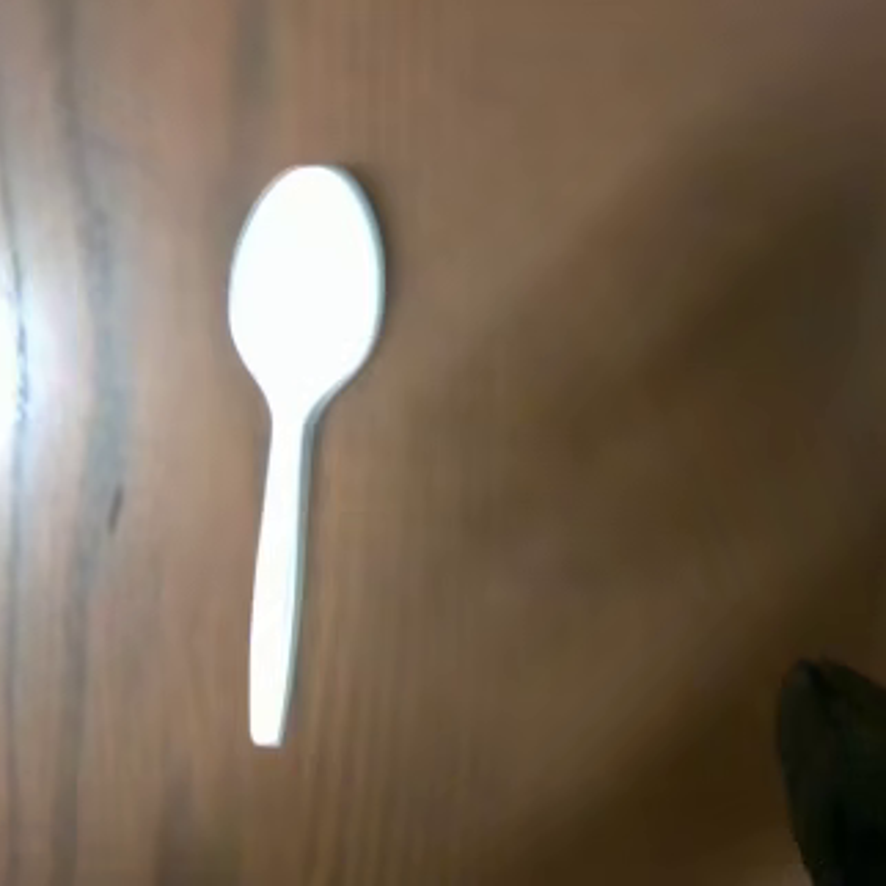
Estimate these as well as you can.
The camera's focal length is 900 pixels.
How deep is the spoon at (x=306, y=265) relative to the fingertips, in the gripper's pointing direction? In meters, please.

0.166 meters along the approach axis.

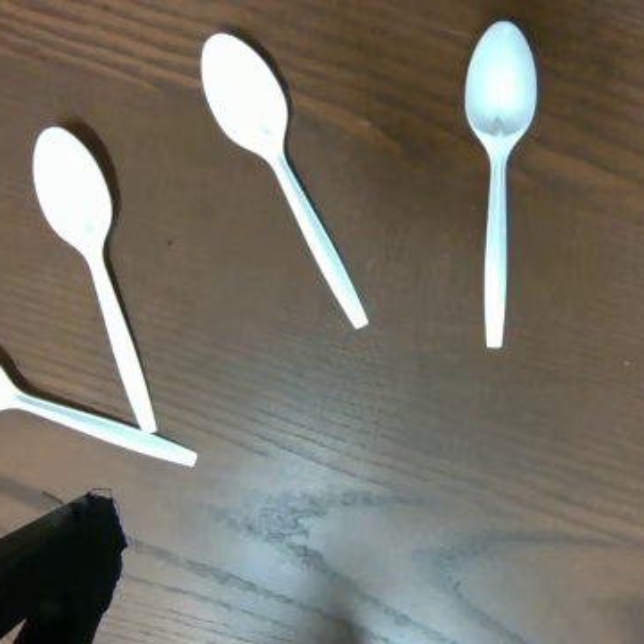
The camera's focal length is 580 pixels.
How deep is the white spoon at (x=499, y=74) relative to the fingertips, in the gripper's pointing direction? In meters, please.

0.257 meters along the approach axis.

